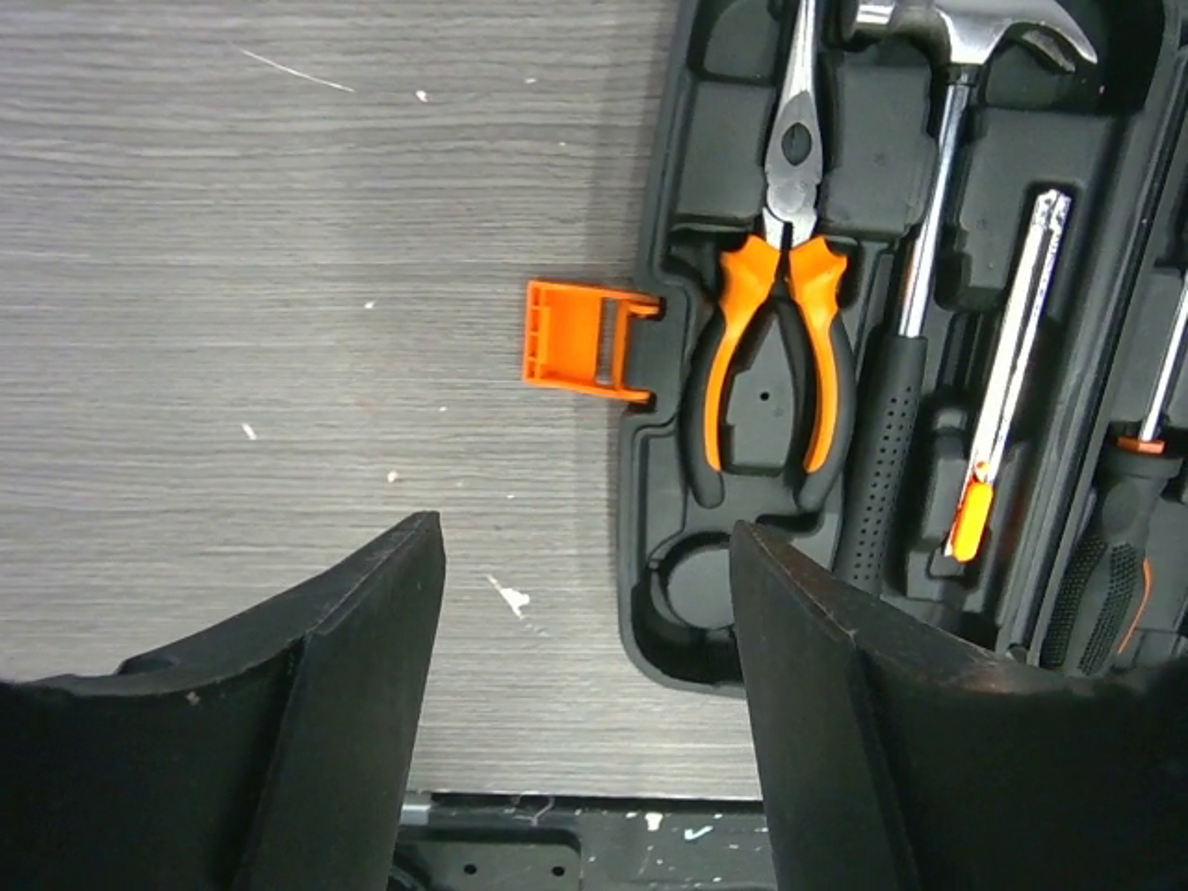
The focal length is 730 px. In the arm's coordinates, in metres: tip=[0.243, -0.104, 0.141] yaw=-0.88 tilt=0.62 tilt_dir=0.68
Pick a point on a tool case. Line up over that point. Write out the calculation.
Tool case: at (1096, 130)
Where the gripper would land: (585, 406)
Error right in the picture ~ 0.152 m
Error up in the picture ~ 0.093 m
Picture right, in the arm's axes = (cos(yaw), sin(yaw)) = (cos(-0.88), sin(-0.88)) = (0.637, -0.771)
Picture up, in the arm's axes = (-sin(yaw), cos(yaw)) = (0.771, 0.637)
Move = error right * picture right + error up * picture up = 0.152 * (0.637, -0.771) + 0.093 * (0.771, 0.637) = (0.169, -0.058) m
Goal = tip + move = (0.243, -0.104) + (0.169, -0.058) = (0.412, -0.162) m
Length of the move = sqrt(0.169**2 + (-0.058)**2) = 0.179 m
Lined up to begin with (within 0.02 m)? 0.179 >= 0.02, so no
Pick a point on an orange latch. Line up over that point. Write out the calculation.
Orange latch: at (570, 316)
Where the gripper would land: (585, 406)
Error right in the picture ~ -0.006 m
Error up in the picture ~ 0.034 m
Picture right, in the arm's axes = (cos(yaw), sin(yaw)) = (cos(-0.88), sin(-0.88)) = (0.637, -0.771)
Picture up, in the arm's axes = (-sin(yaw), cos(yaw)) = (0.771, 0.637)
Move = error right * picture right + error up * picture up = -0.006 * (0.637, -0.771) + 0.034 * (0.771, 0.637) = (0.022, 0.026) m
Goal = tip + move = (0.243, -0.104) + (0.022, 0.026) = (0.265, -0.078) m
Length of the move = sqrt(0.022**2 + 0.026**2) = 0.034 m
Lined up to begin with (within 0.02 m)? 0.034 >= 0.02, so no
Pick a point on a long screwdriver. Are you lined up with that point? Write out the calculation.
Long screwdriver: at (1103, 594)
Where the gripper would land: (585, 406)
Error right in the picture ~ 0.183 m
Error up in the picture ~ -0.058 m
Picture right, in the arm's axes = (cos(yaw), sin(yaw)) = (cos(-0.88), sin(-0.88)) = (0.637, -0.771)
Picture up, in the arm's axes = (-sin(yaw), cos(yaw)) = (0.771, 0.637)
Move = error right * picture right + error up * picture up = 0.183 * (0.637, -0.771) + (-0.058) * (0.771, 0.637) = (0.072, -0.178) m
Goal = tip + move = (0.243, -0.104) + (0.072, -0.178) = (0.315, -0.282) m
Length of the move = sqrt(0.072**2 + (-0.178)**2) = 0.192 m
Lined up (within 0.02 m)? 0.192 >= 0.02, so no
